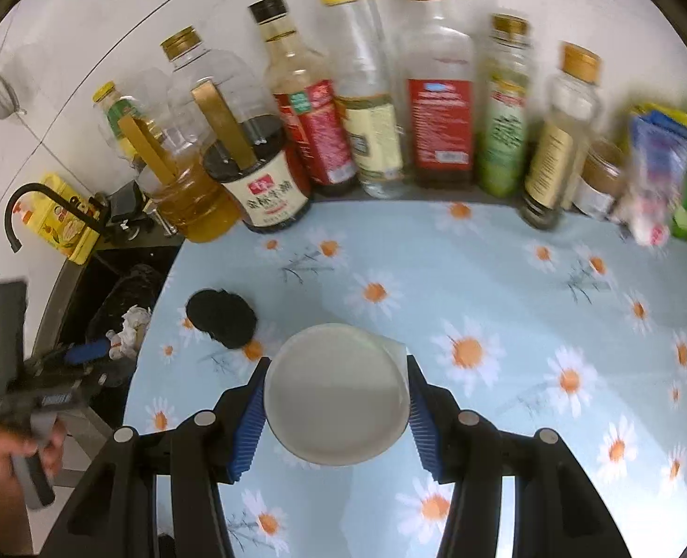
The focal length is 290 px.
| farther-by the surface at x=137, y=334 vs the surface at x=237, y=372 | 0.177 m |
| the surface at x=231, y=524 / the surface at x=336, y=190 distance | 0.392 m |
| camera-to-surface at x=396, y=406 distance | 0.096 m |
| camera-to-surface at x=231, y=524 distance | 0.188 m |
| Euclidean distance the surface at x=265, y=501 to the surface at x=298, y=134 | 0.362 m |
